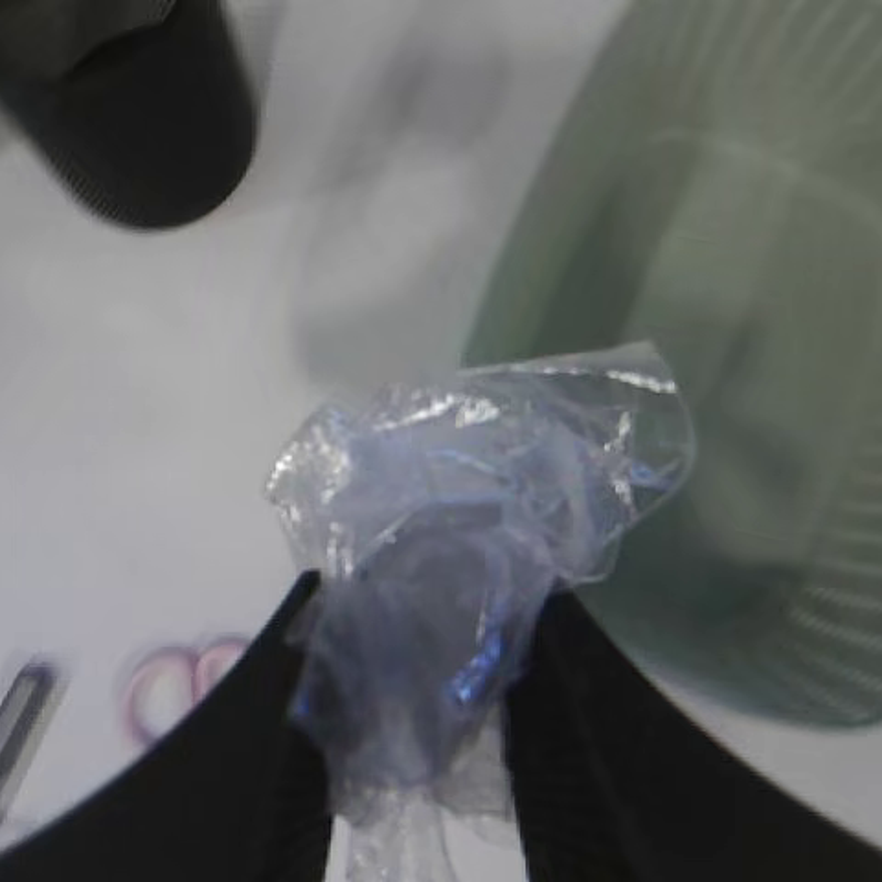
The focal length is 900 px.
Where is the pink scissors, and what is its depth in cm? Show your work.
Location: (179, 686)
Endpoints: (125, 722), (219, 636)
Size in pixels = √((219 − 125)² + (722 − 636)²) = 127 px
Real size ≈ 4.2 cm
Depth = focal length × real size ÷ size in pixels = 900 × 4.2 ÷ 127 = 29.8 cm
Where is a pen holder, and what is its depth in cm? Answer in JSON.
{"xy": [142, 111], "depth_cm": 28.9}
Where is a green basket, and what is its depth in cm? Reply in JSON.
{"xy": [794, 423], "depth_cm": 32.6}
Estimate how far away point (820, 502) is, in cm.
32.1
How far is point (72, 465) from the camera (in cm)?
33.0
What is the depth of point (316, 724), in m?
0.091
